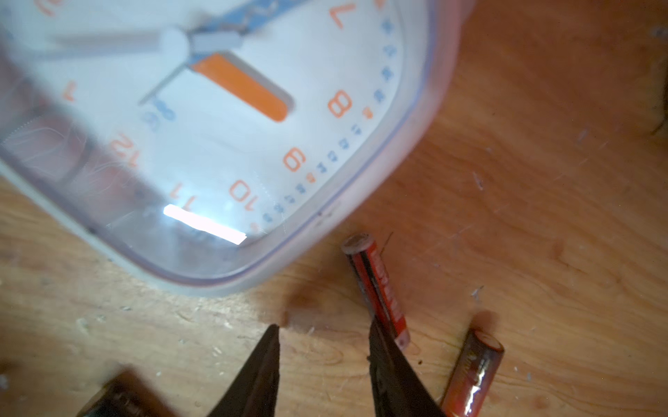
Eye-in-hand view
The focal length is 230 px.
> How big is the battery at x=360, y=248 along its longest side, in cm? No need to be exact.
roughly 5 centimeters
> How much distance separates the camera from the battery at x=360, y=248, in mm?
roughly 89 millimeters
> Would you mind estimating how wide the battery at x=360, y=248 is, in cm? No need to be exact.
roughly 1 centimeter
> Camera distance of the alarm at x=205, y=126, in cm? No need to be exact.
roughly 6 centimeters
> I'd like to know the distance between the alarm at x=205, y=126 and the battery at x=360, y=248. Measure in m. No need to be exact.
roughly 0.06 meters
